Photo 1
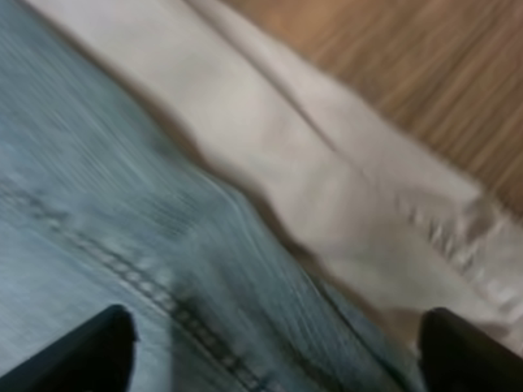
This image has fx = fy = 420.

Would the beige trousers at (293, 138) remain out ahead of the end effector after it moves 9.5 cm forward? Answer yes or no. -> No
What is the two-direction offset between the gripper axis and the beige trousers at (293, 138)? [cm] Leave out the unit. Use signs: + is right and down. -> 0.5, -2.6
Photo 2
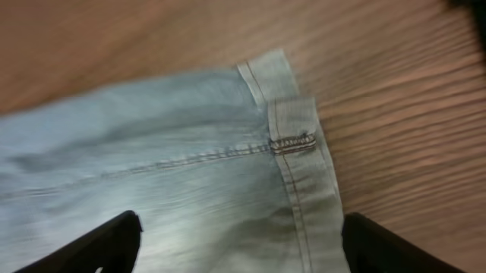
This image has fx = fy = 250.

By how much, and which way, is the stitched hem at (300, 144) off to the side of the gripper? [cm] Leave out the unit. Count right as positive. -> 4.8
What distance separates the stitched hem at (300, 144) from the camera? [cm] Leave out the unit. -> 20.0
